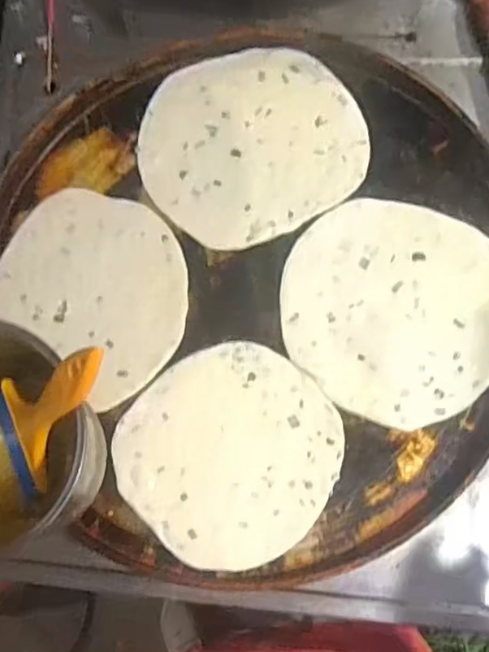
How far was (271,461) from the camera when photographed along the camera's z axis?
1.907 feet

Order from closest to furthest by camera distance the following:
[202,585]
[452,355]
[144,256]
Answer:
[202,585] → [452,355] → [144,256]

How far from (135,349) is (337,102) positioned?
0.326 metres

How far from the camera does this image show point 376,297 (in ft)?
2.051

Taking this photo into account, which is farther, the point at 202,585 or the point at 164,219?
the point at 164,219

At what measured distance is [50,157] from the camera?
69.0cm

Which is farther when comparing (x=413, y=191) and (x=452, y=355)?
(x=413, y=191)

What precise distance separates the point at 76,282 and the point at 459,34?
48.8cm

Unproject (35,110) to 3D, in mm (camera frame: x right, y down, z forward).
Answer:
(-246, -235, 760)

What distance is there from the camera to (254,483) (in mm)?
574

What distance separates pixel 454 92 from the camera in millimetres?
724

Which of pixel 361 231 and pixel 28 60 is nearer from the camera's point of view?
pixel 361 231

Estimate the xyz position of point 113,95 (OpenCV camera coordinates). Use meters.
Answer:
(-0.141, -0.230, 0.700)

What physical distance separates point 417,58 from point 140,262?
37.1 cm

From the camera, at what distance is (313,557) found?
54.4cm

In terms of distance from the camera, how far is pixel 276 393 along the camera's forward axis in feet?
1.982

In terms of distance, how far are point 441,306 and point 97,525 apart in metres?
0.409

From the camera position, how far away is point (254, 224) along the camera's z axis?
65.6cm

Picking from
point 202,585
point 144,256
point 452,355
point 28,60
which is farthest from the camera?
point 28,60

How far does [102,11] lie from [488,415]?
639 mm

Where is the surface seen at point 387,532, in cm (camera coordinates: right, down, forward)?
(14.1, 20.5, 55.2)

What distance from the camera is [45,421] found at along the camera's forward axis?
393mm
